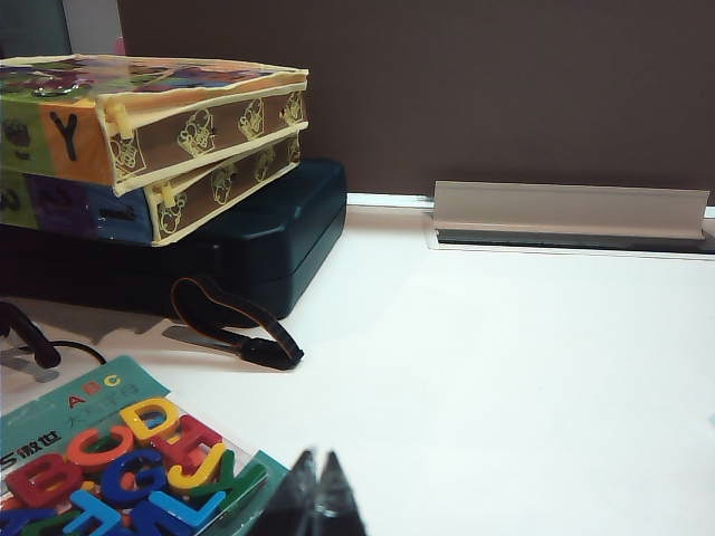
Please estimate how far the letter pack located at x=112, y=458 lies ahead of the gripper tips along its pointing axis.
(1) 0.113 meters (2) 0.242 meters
1
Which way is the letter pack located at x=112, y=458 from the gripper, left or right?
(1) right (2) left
2
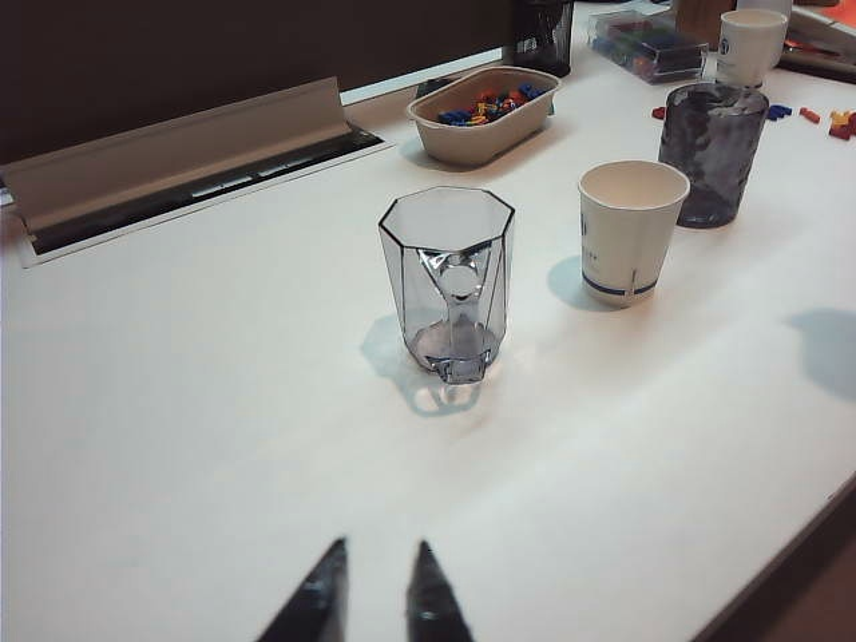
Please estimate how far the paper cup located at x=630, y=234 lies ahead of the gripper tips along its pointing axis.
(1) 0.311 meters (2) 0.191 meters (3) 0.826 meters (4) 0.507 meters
1
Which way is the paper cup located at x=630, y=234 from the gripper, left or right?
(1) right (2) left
1
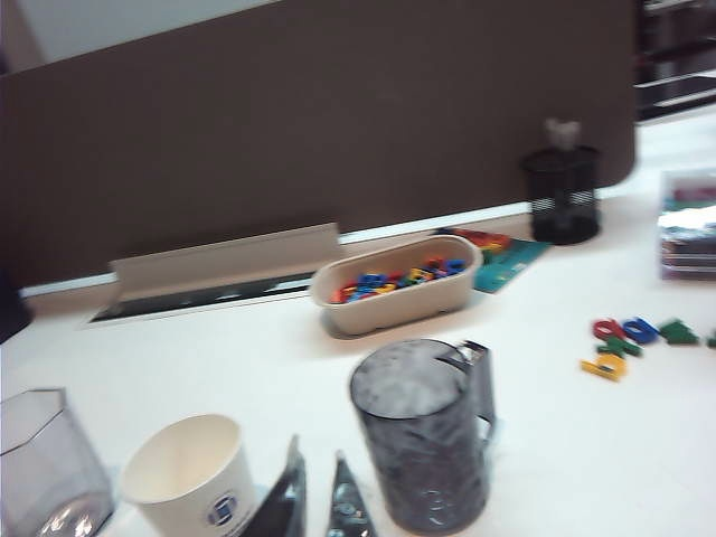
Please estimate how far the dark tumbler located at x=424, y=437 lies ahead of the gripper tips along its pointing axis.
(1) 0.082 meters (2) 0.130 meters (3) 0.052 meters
2
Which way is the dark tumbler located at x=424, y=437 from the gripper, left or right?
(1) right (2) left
1
